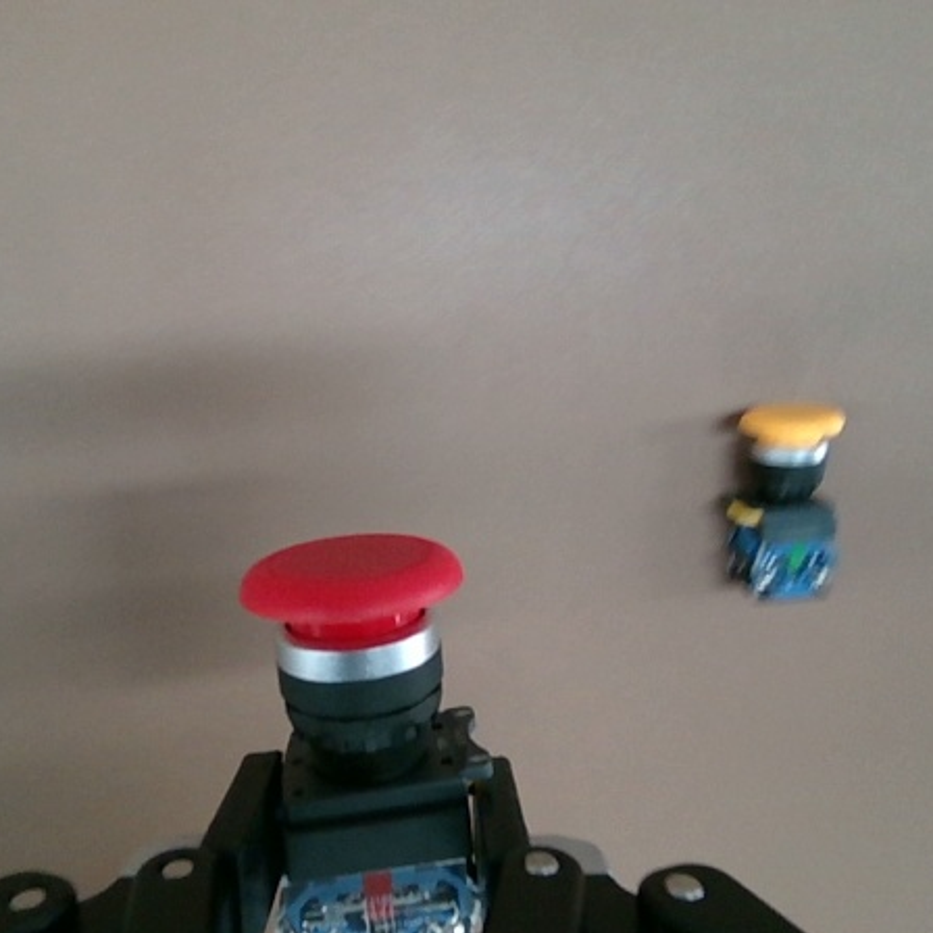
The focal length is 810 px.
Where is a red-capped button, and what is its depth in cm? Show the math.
Position in the image: (352, 588)
Edges: (242, 589), (457, 589)
Apparent size = 457 - 242 = 215 px
True size ~ 3.7 cm
Depth = focal length * true size / apparent size = 810 * 3.7 / 215 = 13.9 cm
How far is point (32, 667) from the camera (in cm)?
33.7
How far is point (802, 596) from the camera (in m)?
0.333
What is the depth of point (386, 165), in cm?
30.1
